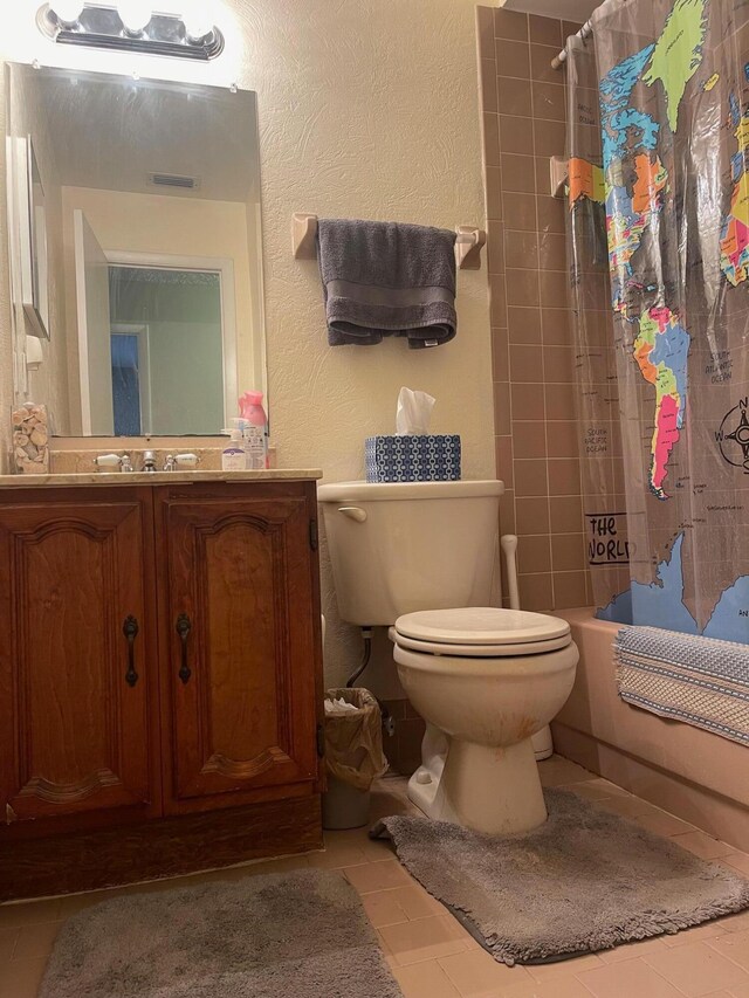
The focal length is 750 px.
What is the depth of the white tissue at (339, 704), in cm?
175.7
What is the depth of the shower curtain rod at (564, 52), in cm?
209.0
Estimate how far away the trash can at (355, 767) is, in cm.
168.3
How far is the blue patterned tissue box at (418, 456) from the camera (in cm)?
193.3
